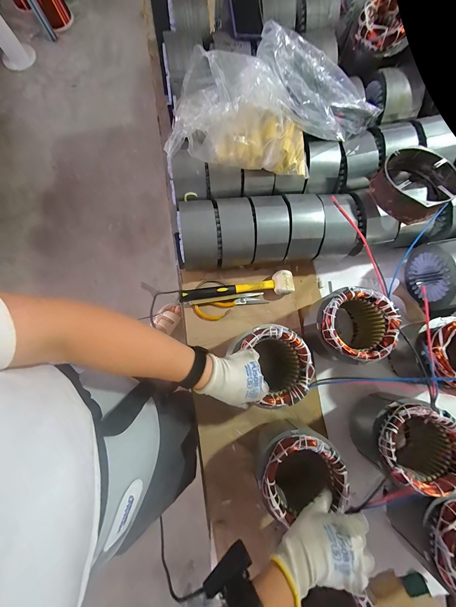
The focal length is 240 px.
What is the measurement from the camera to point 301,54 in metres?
0.431

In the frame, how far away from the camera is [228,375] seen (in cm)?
37.8

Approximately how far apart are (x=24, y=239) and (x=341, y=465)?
2086 mm

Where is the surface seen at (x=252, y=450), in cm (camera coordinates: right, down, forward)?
(5.4, 32.3, 53.1)

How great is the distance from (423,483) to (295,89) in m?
0.724

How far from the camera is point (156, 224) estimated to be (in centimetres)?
155.4

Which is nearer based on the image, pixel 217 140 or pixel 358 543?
pixel 358 543

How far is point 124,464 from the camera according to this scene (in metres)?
0.314

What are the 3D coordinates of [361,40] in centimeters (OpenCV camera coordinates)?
(34.6, -68.4, 62.9)

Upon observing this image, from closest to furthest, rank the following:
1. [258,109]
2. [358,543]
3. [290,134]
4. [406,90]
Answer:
[358,543], [258,109], [290,134], [406,90]

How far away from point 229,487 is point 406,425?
16.66 inches

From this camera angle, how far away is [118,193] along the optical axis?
1.697 metres

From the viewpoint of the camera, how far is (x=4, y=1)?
1543 mm

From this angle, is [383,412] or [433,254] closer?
[383,412]

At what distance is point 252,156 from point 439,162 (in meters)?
0.388

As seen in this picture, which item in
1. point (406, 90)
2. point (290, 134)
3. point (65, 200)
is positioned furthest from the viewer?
point (65, 200)

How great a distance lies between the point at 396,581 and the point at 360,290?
0.582 meters

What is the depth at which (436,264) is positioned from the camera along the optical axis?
53.9cm

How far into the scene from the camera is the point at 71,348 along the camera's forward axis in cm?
25.0

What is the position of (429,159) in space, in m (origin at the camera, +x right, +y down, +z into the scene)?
(0.427, -0.306, 0.514)

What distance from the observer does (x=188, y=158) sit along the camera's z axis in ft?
1.676

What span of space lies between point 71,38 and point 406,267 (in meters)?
2.706
